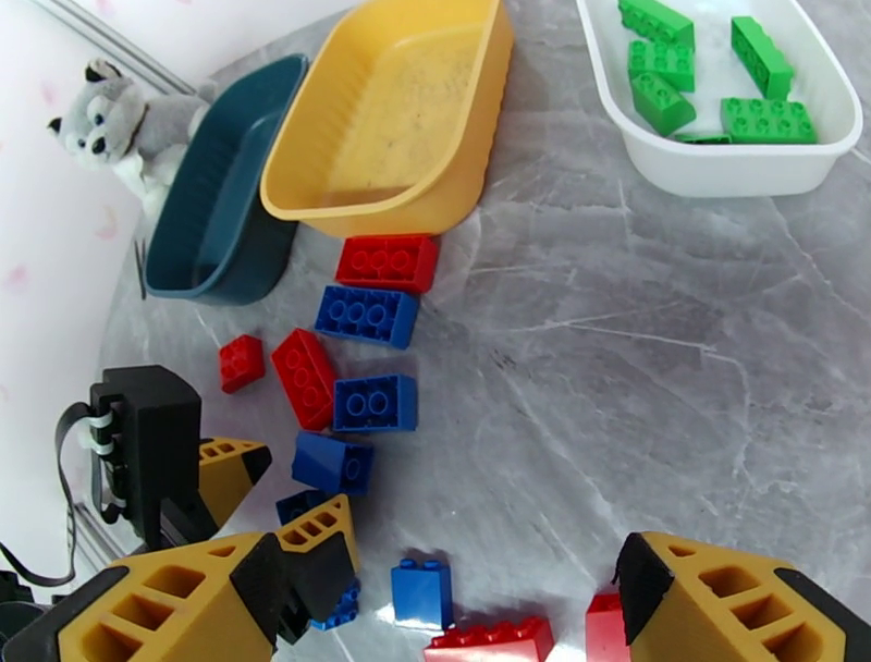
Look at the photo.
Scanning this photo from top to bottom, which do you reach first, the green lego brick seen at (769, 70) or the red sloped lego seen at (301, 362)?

the green lego brick

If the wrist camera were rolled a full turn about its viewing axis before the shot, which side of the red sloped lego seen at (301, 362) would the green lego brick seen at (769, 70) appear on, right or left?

right

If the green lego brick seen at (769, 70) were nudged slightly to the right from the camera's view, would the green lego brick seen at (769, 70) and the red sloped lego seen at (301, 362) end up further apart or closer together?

further apart

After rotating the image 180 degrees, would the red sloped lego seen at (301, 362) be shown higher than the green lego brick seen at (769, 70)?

yes

